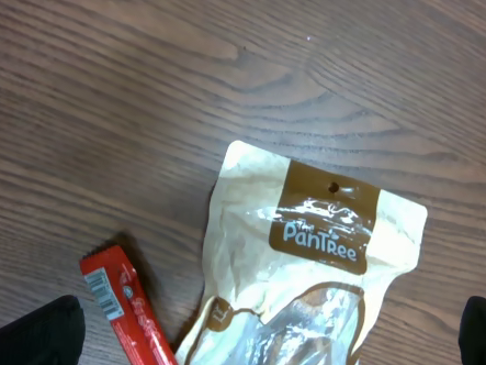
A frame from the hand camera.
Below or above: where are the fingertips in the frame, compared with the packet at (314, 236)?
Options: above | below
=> below
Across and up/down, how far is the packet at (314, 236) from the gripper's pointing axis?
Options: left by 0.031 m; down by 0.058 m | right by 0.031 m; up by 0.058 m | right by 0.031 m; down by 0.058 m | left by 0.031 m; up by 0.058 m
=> right by 0.031 m; down by 0.058 m
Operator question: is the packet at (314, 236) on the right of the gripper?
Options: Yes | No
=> Yes
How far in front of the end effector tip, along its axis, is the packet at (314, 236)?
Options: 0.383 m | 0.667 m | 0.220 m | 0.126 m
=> 0.126 m
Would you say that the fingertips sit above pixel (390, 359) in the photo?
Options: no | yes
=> yes
